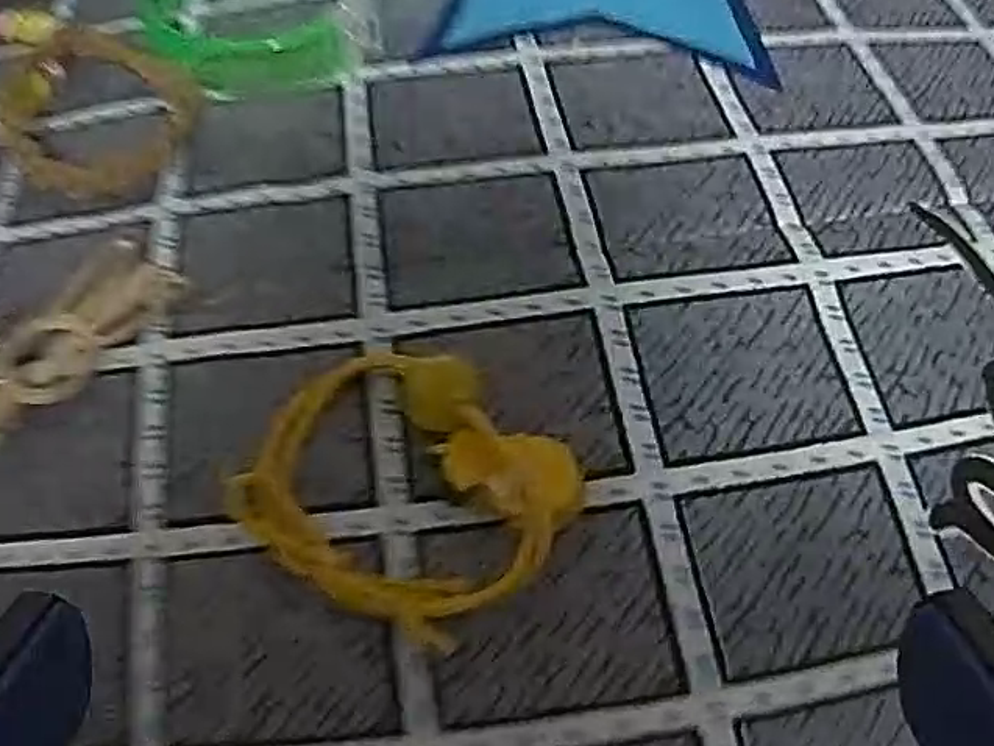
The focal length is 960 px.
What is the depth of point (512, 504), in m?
0.15
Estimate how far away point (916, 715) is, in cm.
9.6
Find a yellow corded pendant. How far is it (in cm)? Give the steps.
Position in the image: (520, 478)
Edge pixels: (321, 591), (481, 408)
Size in the image = √((481 - 321)² + (591 - 408)²) = 243 px
Physical size ≈ 4.0 cm
Depth = focal length × physical size / size in the image = 960 × 4.0 / 243 = 15.8 cm
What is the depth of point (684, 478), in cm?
15.9
